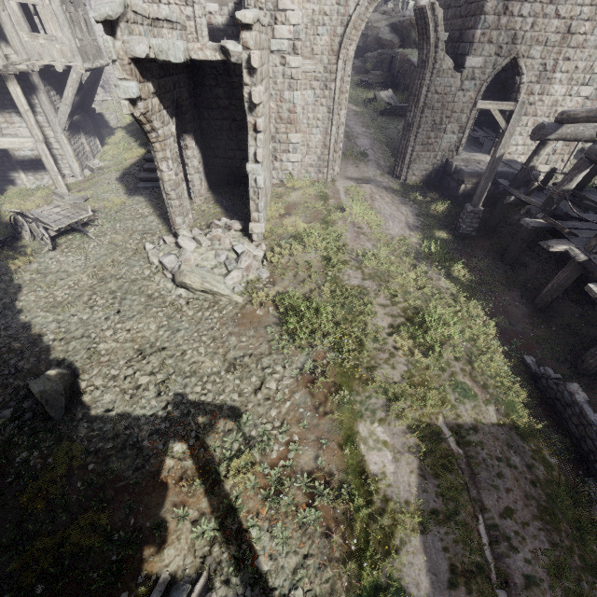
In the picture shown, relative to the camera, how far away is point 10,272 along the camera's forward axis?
35.6 ft

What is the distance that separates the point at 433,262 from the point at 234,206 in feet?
29.2

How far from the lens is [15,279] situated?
1055cm

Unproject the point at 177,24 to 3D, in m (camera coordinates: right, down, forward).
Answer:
(-4.38, -9.92, 10.82)

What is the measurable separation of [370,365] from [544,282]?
7.79 m

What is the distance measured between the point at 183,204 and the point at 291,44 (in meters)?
7.76

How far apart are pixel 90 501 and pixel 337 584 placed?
4.87 meters

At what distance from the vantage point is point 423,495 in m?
5.93

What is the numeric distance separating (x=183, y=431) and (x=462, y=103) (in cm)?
1713

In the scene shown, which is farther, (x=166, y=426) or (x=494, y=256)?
(x=494, y=256)

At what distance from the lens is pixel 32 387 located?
263 inches

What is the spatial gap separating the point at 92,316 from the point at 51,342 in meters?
1.21

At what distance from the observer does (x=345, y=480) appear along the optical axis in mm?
6176

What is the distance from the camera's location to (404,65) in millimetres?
28828

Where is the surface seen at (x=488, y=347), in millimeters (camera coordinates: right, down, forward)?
(5465, 1410, 8594)

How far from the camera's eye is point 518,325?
9312mm

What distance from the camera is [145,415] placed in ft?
23.0

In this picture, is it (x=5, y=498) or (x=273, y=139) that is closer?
(x=5, y=498)

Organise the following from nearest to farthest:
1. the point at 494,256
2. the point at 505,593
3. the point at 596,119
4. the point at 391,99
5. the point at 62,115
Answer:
the point at 505,593 → the point at 596,119 → the point at 494,256 → the point at 62,115 → the point at 391,99

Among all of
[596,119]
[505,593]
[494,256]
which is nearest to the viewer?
[505,593]

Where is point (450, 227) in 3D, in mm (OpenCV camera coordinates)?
(6621, -3117, 13039)

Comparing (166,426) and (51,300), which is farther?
(51,300)

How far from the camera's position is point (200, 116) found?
13.5m
